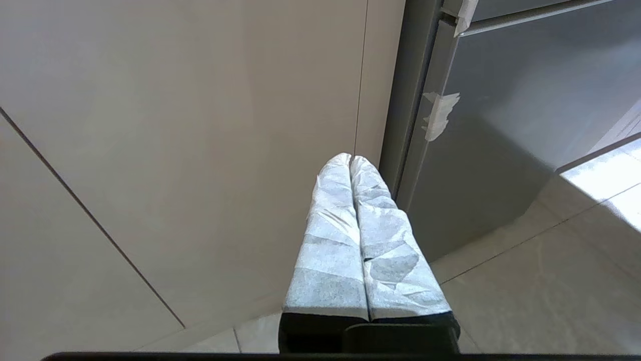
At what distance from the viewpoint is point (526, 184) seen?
40.79 inches

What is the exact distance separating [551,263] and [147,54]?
1.34 meters

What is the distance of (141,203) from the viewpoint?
522 mm

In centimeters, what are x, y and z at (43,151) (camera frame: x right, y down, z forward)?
(-34.2, -4.0, 40.3)

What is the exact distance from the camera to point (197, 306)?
2.676 ft

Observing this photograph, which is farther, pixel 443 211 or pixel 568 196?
pixel 568 196

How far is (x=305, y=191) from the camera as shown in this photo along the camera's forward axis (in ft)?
2.27

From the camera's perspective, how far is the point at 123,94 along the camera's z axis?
0.40 meters

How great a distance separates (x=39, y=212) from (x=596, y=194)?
1802mm

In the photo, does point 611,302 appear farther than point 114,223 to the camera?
Yes

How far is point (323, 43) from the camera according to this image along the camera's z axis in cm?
47.9

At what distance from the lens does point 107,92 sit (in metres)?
0.39

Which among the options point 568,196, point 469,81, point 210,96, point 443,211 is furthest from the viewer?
point 568,196

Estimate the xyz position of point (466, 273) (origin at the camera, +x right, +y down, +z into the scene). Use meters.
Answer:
(0.501, 0.306, 1.128)

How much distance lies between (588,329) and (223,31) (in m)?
1.28

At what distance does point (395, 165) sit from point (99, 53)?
1.858 feet

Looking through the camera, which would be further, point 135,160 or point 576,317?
point 576,317

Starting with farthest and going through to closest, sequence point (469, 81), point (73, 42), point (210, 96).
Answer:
point (469, 81)
point (210, 96)
point (73, 42)

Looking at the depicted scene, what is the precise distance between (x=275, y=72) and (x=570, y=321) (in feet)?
3.79

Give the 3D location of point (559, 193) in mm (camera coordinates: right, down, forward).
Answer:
(1006, 40, 1377)

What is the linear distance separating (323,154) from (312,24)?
0.821 ft

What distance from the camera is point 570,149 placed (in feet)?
3.29

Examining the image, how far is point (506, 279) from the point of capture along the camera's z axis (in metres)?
1.11
